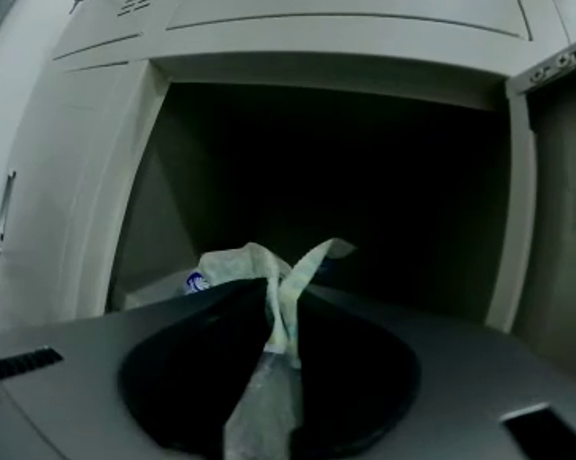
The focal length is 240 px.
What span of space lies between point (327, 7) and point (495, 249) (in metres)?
0.164

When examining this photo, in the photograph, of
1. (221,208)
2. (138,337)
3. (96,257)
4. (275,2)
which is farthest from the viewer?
(221,208)

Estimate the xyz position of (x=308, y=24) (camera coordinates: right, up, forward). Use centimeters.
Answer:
(1.3, 11.9, 10.7)

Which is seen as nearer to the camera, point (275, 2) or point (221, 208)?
point (275, 2)

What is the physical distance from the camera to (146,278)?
26.2 cm

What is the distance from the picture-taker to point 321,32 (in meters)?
0.105

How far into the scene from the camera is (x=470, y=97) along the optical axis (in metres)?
0.099

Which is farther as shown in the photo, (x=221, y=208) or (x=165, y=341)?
(x=221, y=208)

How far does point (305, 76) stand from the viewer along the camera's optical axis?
125mm

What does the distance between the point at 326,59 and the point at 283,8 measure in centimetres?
5.3

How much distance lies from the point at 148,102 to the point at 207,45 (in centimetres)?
7.1

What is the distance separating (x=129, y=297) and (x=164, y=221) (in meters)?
0.094

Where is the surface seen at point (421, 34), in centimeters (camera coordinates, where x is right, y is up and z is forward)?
(7.4, 9.9, 9.0)

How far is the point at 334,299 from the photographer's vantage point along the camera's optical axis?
9.4 centimetres

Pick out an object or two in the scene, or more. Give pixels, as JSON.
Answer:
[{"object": "open locker", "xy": [330, 175]}]

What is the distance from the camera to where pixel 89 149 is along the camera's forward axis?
0.160 meters

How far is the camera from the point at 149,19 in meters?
0.148

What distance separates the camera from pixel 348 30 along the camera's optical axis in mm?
101
